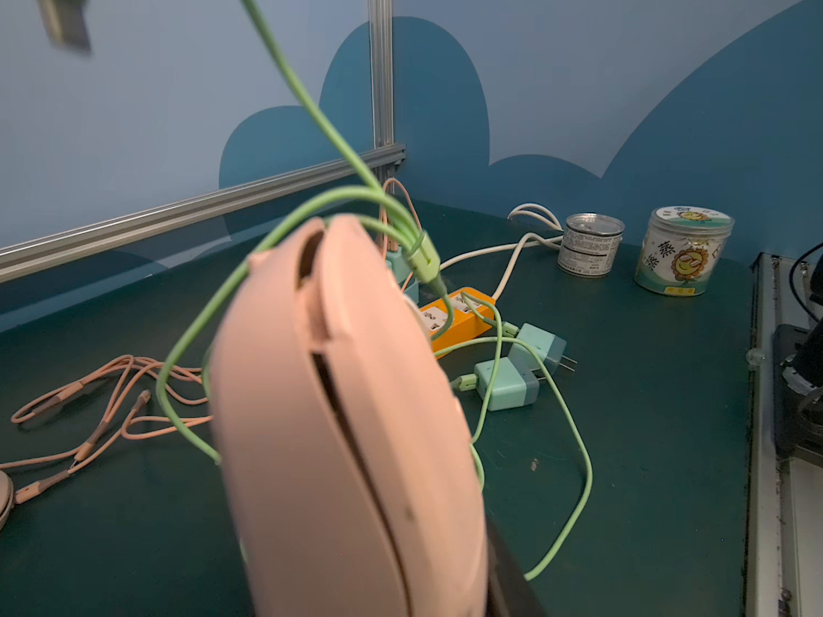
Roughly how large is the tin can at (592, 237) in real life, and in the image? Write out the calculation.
Physical size ≈ 8.3 cm
Endpoints: (584, 276), (597, 214)
Apparent size = √((597 − 584)² + (276 − 214)²) = 63 px
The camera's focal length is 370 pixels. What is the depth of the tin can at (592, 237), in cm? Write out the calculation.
Distance from the camera = focal length × physical size ÷ apparent size = 370 × 8.3 ÷ 63 = 48.7 cm
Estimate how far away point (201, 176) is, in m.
0.592
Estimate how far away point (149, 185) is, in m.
0.545
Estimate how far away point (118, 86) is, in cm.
48.6
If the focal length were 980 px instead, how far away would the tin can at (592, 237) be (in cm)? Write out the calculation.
Distance from the camera = focal length × physical size ÷ apparent size = 980 × 8.3 ÷ 63 = 129.1 cm
